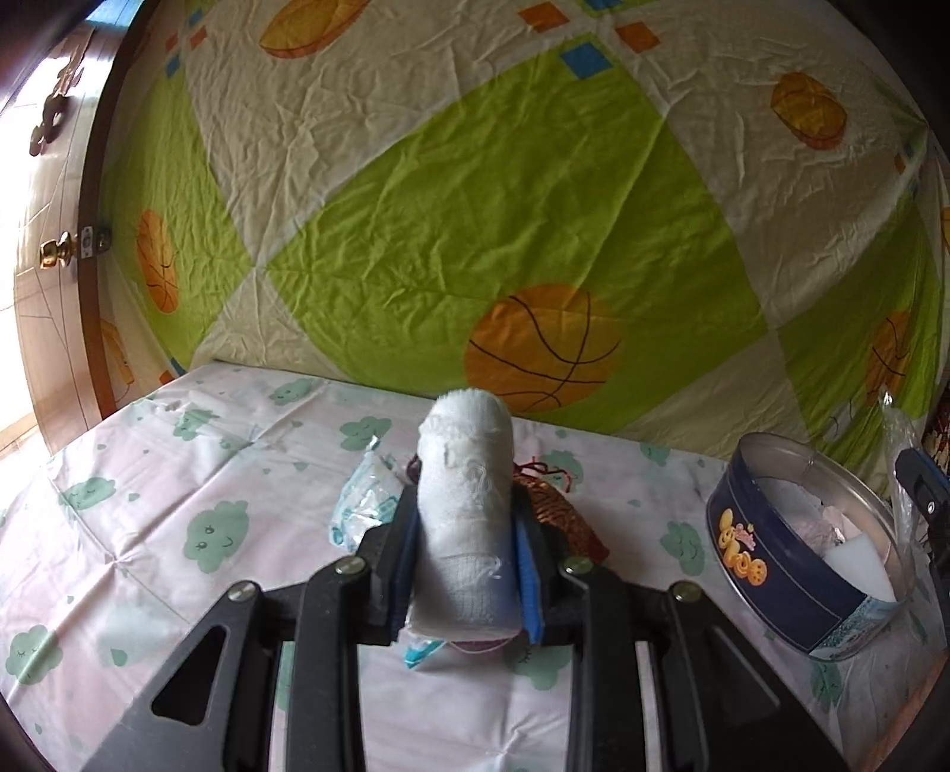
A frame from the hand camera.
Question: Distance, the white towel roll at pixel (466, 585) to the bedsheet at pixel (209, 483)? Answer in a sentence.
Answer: Between the white towel roll at pixel (466, 585) and the bedsheet at pixel (209, 483), the distance is 25.0 cm.

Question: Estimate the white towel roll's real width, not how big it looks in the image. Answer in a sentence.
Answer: Side to side, the width of the white towel roll is about 2.6 cm.

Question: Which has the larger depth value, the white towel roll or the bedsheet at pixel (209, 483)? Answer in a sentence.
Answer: Comparing the bedsheet at pixel (209, 483) and the white towel roll, the more distant object is the bedsheet.

